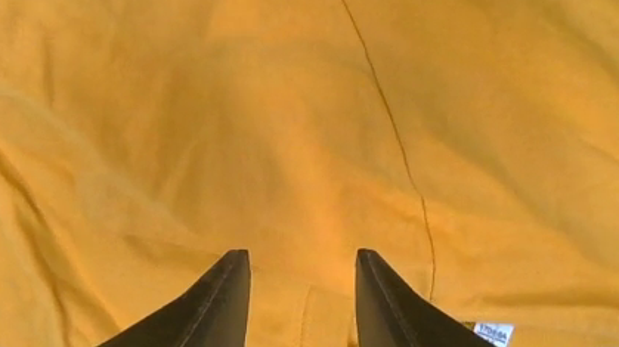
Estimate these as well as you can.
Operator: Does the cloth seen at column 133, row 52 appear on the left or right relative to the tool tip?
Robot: left
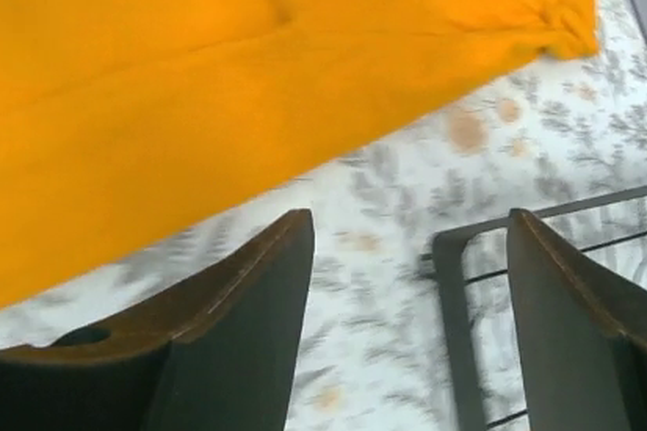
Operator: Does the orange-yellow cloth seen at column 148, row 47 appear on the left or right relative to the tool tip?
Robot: left
